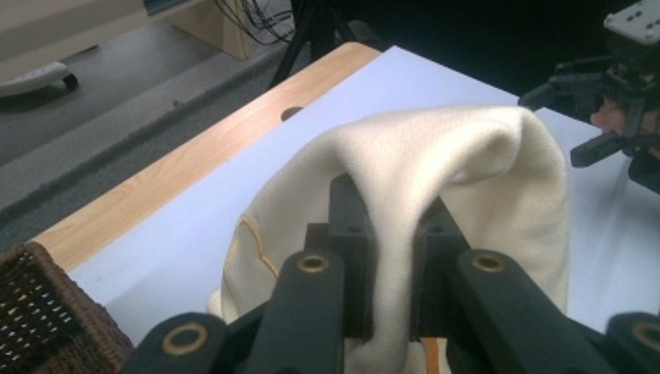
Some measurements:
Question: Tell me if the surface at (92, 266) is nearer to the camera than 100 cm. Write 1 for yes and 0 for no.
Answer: 1

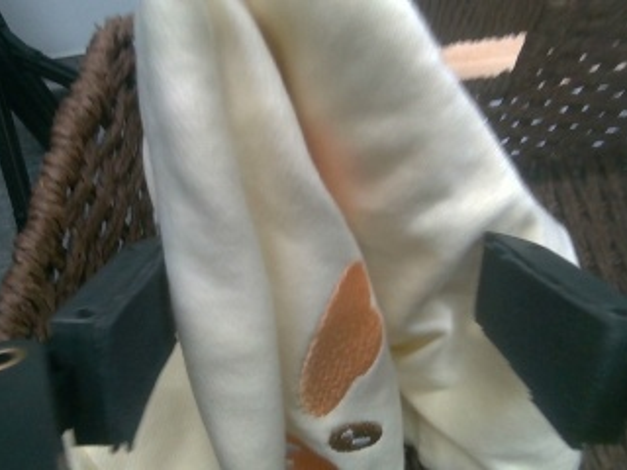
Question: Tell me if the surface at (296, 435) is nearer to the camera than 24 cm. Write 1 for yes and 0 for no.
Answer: 1

